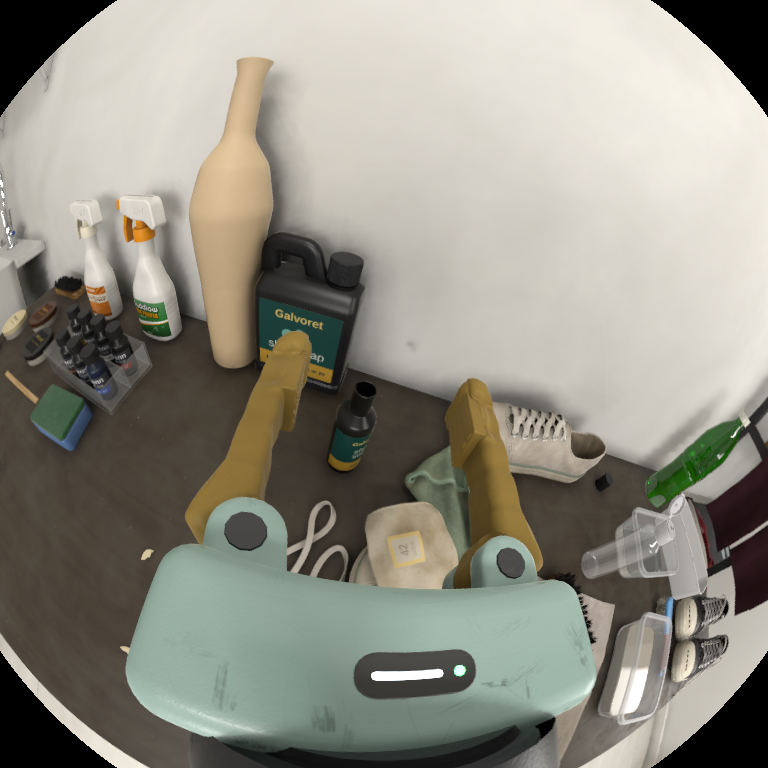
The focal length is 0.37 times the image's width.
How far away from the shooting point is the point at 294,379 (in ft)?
0.324

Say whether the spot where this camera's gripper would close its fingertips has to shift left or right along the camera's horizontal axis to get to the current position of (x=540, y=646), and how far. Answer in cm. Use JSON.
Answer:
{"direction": "right", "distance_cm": 2.9}

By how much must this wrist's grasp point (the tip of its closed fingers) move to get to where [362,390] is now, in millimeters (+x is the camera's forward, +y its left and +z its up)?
(104, 18, -6)

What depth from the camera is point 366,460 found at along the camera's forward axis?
323mm

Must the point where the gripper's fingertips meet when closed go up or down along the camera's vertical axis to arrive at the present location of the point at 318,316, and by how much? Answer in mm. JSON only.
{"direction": "up", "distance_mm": 71}

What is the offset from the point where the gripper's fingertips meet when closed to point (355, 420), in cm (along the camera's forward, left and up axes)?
(10.1, 2.4, -3.2)

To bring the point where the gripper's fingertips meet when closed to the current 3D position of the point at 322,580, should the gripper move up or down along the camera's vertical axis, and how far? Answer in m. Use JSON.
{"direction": "down", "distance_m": 0.034}

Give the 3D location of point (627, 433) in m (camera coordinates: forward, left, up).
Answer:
(0.411, -0.489, -0.099)

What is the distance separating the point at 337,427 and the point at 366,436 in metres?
0.027

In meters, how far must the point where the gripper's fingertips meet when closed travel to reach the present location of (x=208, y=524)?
0.102

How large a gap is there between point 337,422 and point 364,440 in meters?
0.031

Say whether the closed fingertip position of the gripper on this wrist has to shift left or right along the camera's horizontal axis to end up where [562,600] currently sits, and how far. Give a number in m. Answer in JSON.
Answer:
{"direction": "right", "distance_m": 0.038}

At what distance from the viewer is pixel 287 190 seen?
0.251 metres

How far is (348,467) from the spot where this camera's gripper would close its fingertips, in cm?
18.2

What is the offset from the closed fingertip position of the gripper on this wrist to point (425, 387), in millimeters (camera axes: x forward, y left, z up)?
(287, -63, -6)

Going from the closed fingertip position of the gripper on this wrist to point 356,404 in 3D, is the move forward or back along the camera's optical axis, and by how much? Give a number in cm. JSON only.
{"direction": "forward", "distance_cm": 9.2}

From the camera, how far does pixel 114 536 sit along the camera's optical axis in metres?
0.162

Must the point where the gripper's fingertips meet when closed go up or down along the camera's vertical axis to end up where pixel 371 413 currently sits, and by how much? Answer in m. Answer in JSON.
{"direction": "down", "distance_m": 0.027}

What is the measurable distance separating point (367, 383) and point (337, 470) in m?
0.119

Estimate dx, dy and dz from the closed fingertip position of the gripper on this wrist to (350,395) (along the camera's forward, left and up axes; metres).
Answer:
(0.248, 0.046, -0.017)
